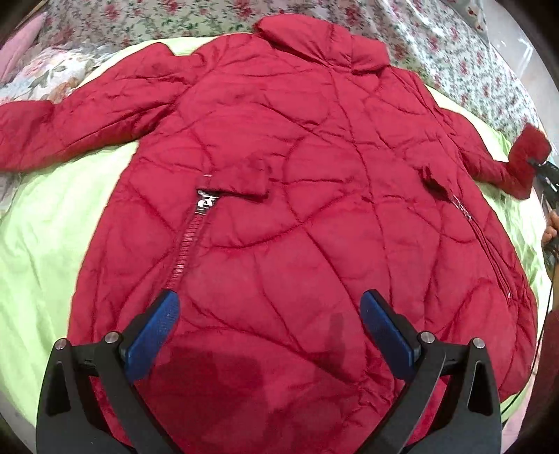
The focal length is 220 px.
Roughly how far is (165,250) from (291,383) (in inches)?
4.80

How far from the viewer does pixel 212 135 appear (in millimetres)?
187

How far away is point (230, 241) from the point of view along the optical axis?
0.149 m

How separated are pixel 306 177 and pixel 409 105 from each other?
9.59 inches

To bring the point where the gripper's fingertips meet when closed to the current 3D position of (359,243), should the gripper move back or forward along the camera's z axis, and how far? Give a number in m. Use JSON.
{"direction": "forward", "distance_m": 0.023}

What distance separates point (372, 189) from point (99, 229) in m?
0.244

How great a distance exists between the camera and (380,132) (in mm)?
214

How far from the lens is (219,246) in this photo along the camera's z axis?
0.486ft

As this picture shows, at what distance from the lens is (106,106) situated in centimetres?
19.6

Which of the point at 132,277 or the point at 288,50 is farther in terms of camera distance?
the point at 288,50

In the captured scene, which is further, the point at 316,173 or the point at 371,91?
the point at 371,91

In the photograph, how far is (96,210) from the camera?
0.589ft

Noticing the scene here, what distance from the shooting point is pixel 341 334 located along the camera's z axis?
0.128 m

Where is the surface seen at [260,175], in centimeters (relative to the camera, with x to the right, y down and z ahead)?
(-0.7, -4.1, 16.4)

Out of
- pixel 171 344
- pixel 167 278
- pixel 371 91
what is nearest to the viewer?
pixel 171 344

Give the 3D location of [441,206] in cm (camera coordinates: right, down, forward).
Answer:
(18.7, -2.4, 17.9)

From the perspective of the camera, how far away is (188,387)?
9.5 centimetres

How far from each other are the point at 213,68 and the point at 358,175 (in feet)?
0.742

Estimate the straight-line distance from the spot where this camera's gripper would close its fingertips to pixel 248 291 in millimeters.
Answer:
15

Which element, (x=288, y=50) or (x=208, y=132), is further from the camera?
(x=288, y=50)

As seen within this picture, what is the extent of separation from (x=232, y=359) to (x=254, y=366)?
0.044 feet

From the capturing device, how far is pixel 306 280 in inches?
5.48

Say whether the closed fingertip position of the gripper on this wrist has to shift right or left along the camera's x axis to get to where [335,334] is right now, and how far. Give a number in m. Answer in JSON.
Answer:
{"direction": "right", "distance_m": 0.044}

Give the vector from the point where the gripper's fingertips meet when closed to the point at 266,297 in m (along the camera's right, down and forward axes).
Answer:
(-0.002, 0.009, 0.002)

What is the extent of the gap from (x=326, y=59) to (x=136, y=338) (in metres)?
0.393

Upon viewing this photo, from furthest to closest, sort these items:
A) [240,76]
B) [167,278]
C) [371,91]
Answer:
[371,91] → [240,76] → [167,278]

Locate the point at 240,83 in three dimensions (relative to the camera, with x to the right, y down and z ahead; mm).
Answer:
(-34, -170, 210)
